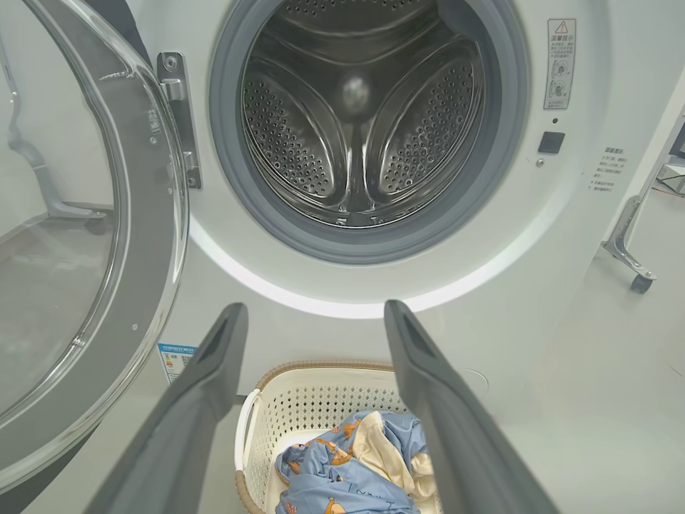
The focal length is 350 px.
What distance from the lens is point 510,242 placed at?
0.428 meters

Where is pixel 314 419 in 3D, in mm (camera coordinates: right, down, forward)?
(-40, 232, 503)

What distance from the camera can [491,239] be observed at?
43.0cm

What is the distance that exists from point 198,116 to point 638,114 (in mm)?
421

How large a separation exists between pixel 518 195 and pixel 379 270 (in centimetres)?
17.8

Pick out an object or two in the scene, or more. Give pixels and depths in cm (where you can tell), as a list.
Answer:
- cream basket (310, 407): 49.5 cm
- white washing machine (566, 272)

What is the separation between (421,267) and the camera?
45.2cm

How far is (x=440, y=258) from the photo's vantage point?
44.6 centimetres

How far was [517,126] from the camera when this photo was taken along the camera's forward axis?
1.170 feet

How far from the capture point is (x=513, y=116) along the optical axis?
350mm

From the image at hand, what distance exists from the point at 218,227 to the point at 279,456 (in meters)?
0.303

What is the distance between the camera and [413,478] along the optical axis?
449 millimetres

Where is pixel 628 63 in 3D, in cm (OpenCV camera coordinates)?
(25.3, -17.1, 31.5)

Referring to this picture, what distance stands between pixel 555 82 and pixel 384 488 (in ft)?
1.488

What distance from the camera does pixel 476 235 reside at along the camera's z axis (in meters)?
0.429
